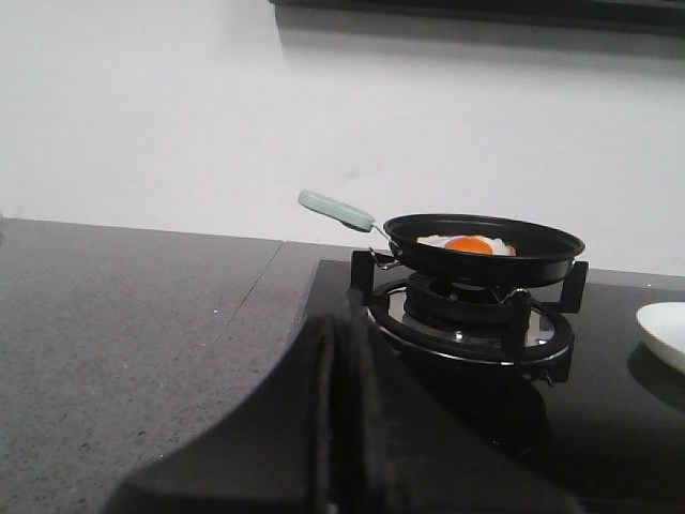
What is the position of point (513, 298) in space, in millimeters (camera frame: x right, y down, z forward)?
(131, 50, 407)

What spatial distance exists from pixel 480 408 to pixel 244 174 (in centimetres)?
49.7

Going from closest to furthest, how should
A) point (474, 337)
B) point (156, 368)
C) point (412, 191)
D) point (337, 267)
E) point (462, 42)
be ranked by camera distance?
1. point (156, 368)
2. point (474, 337)
3. point (337, 267)
4. point (462, 42)
5. point (412, 191)

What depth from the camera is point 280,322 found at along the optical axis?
0.458 m

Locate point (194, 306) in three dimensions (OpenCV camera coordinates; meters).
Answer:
(-0.136, 0.067, 0.481)

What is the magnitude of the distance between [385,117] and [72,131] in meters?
0.430

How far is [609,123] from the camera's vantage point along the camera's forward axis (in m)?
0.698

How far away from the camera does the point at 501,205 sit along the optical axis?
731 mm

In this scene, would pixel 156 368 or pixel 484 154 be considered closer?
pixel 156 368

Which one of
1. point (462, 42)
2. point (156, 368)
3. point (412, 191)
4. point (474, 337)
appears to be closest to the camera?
point (156, 368)

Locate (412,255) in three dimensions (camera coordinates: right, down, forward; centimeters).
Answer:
(5.4, 1.7, 41.0)

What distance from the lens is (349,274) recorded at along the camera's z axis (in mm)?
601

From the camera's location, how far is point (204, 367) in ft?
1.210

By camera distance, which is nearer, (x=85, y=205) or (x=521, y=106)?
(x=521, y=106)

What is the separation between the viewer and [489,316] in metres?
0.419

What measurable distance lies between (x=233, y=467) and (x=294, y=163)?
2.245 feet

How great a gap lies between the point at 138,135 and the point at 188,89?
0.096m

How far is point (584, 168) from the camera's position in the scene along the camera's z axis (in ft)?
2.342

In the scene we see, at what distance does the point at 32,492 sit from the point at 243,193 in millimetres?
528

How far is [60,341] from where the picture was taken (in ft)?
1.297

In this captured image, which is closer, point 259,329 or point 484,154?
point 259,329

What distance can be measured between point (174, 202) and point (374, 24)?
36.5cm

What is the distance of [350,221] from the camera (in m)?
0.413
